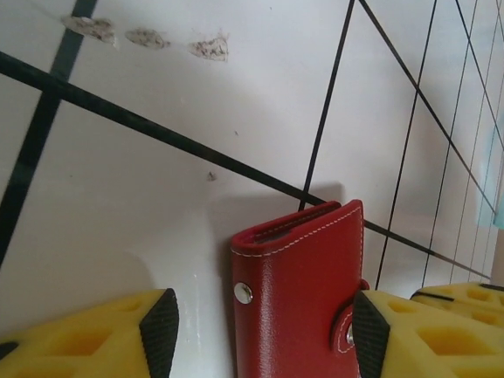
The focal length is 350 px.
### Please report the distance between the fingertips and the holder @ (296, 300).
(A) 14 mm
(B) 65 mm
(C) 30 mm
(C)

